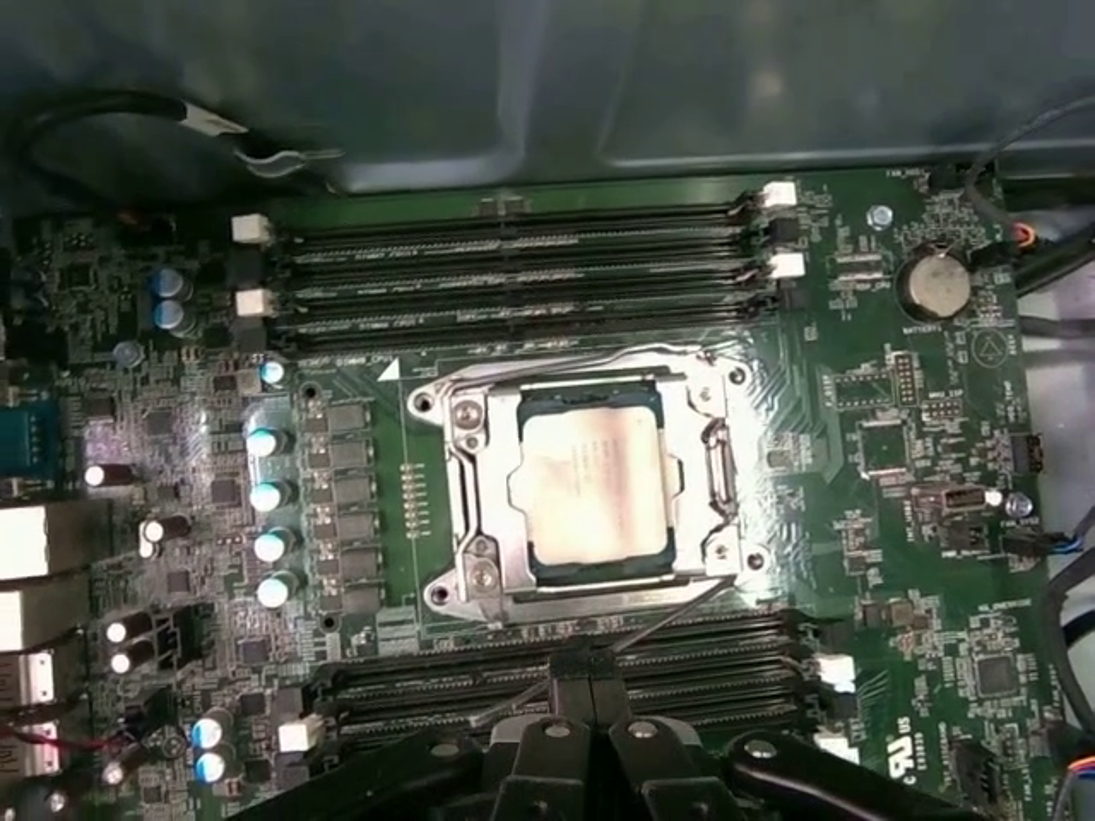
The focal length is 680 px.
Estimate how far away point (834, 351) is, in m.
0.210
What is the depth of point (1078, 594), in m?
0.227
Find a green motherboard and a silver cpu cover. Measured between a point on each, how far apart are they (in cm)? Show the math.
Green motherboard: at (515, 418), depth ≈ 19.3 cm
Silver cpu cover: at (584, 486), depth ≈ 19.3 cm
Offset in the image plane ≈ 2.7 cm
Depth offset = 19.3 - 19.3 = 0.0 cm
Total distance = √(offset in the image plane² + depth offset²) = √(2.7² + 0.0²) = 2.7 cm
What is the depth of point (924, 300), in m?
0.207
